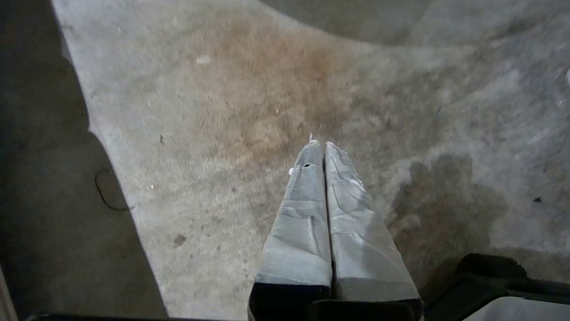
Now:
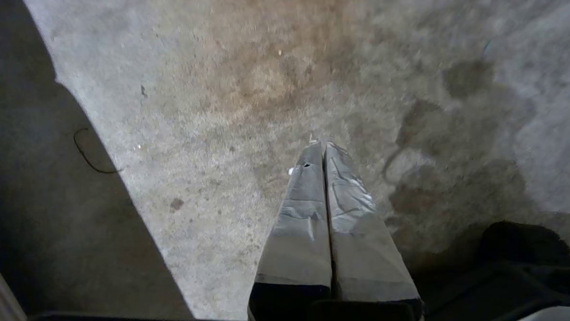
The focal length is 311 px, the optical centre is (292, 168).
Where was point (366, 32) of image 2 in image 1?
[346, 97]
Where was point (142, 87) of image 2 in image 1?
[161, 136]
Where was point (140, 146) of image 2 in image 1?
[152, 186]
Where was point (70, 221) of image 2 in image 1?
[76, 257]
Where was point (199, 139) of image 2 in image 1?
[206, 181]
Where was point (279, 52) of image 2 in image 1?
[276, 111]
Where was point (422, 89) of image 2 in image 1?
[393, 141]
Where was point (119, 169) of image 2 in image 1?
[131, 207]
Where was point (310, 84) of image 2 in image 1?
[301, 136]
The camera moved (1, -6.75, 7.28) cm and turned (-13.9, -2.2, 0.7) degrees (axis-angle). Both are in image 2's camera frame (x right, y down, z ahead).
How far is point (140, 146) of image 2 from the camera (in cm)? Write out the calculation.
Same point in image 1: (152, 186)
Lens distortion: small
Without the rotation = (152, 186) rotated by (13.9, 2.2, -0.7) degrees = (164, 112)
Parallax in y = 112 - 146 = -34 px
Pixels from centre = 112 - 168 = -56 px
Depth = (focal length × move down - pixels from centre × move ahead) / parallax = (311 × (-6.75) - (-56) × 7.28) / (-34) = (-2099.25 - (-407.68)) / (-34) = -1691.57 / (-34) = 49.8 cm
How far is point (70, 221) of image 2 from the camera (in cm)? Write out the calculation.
Same point in image 1: (76, 257)
Lens distortion: small
Without the rotation = (76, 257) rotated by (13.9, 2.2, -0.7) degrees = (102, 180)
Parallax in y = 180 - 221 = -41 px
Pixels from centre = 180 - 168 = 12 px
Depth = (focal length × move down - pixels from centre × move ahead) / parallax = (311 × (-6.75) - 12 × 7.28) / (-41) = (-2099.25 - 87.36) / (-41) = -2186.61 / (-41) = 53.3 cm
